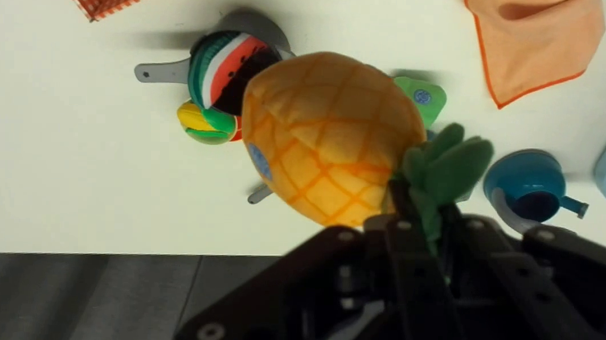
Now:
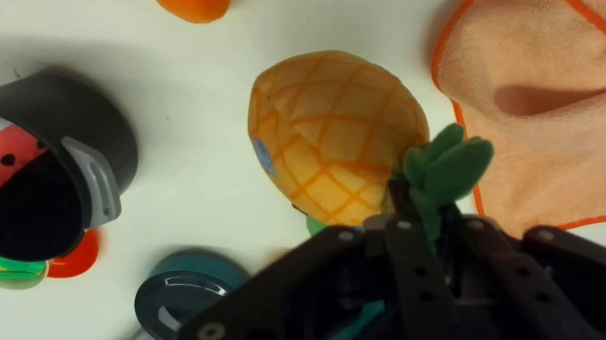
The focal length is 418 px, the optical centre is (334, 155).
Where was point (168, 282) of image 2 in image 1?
hidden
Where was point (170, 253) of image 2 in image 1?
hidden
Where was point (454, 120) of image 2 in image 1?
[474, 26]
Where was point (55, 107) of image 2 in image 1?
[263, 29]
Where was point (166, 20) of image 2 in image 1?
out of view
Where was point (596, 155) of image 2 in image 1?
[555, 42]
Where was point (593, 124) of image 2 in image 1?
[551, 23]
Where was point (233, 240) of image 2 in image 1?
hidden
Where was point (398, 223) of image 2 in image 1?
on the gripper
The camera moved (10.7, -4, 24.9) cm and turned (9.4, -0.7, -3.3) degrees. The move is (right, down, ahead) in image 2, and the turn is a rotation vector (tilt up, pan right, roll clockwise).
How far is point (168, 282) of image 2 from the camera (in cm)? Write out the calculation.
In image 1: hidden, so can't triangulate
Depth by eye ≈ 37.2 cm
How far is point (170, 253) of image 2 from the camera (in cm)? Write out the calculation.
In image 1: hidden, so can't triangulate
Depth by eye ≈ 39.2 cm
